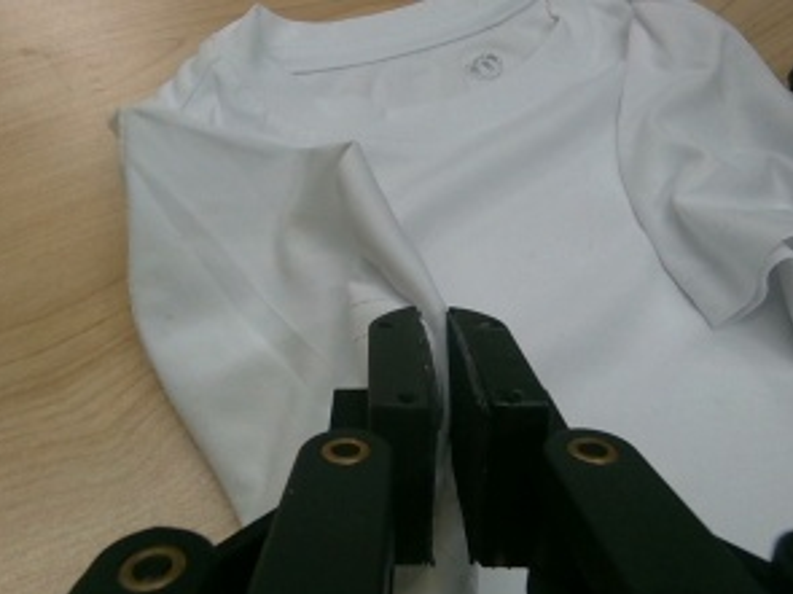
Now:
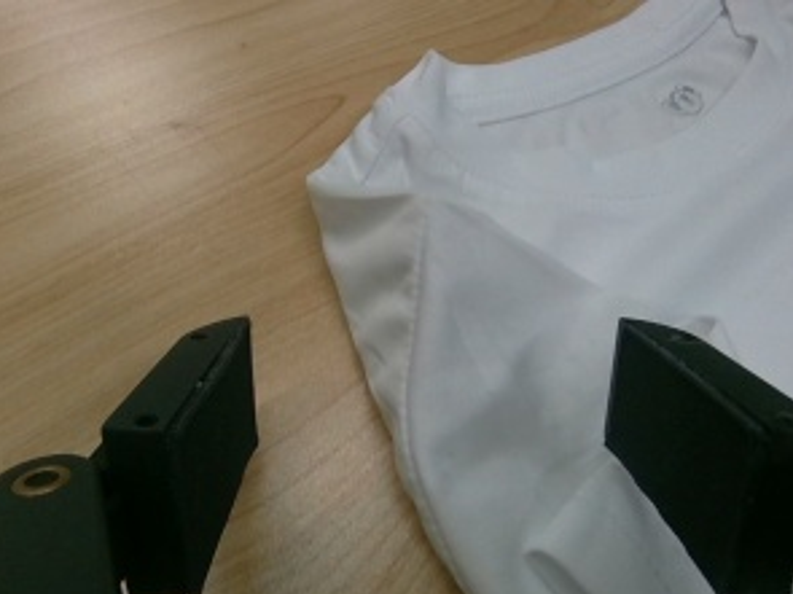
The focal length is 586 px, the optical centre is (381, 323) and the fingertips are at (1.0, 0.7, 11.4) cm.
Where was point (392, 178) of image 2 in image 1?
[204, 110]
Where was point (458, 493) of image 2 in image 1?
[173, 341]
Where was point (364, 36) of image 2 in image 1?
out of view
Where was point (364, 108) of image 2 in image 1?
[193, 50]
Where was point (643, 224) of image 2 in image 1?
[416, 163]
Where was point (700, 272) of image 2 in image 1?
[452, 204]
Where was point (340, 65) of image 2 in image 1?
[185, 12]
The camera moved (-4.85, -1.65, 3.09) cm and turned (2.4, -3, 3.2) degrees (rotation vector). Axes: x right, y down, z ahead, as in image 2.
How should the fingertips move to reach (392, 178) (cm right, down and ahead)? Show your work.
Match in image 1: (204, 110)
Lens distortion: small
With the camera's turn undone = (204, 110) rotated by (-2.4, 3, -3.2) degrees = (229, 149)
Parallax in x = 229 - 392 = -163 px
Pixels from centre = 229 - 381 = -152 px
Depth = (focal length × move right - pixels from centre × move ahead) / parallax = (586 × (-4.85) - (-152) × 3.09) / (-163) = (-2842.1 - (-469.68)) / (-163) = -2372.42 / (-163) = 14.6 cm
Right of the camera = (x - centre x) × depth / focal length = (392 - 381) × 14.6 / 586 = 0.3 cm
Down from the camera = (y - centre y) × depth / focal length = (178 - 323) × 14.6 / 586 = -3.6 cm
Offset = (right, down, depth) - fingertips = (0.3, -3.6, 14.6) - (1.0, 0.7, 11.4) = (-0.7, -4.3, 3.2) cm
Between the fingers? no
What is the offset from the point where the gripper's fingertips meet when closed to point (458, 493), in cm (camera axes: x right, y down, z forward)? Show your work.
Match in image 1: (173, 341)
Lens distortion: small
With the camera's turn undone = (173, 341) rotated by (-2.4, 3, -3.2) degrees = (208, 376)
Parallax in x = 208 - 458 = -250 px
Pixels from centre = 208 - 381 = -173 px
Depth = (focal length × move right - pixels from centre × move ahead) / parallax = (586 × (-4.85) - (-173) × 3.09) / (-250) = (-2842.1 - (-534.57)) / (-250) = -2307.53 / (-250) = 9.2 cm
Right of the camera = (x - centre x) × depth / focal length = (458 - 381) × 9.2 / 586 = 1.2 cm
Down from the camera = (y - centre y) × depth / focal length = (493 - 323) × 9.2 / 586 = 2.7 cm
Offset = (right, down, depth) - fingertips = (1.2, 2.7, 9.2) - (1.0, 0.7, 11.4) = (0.2, 2.0, -2.2) cm
Between the fingers? maybe
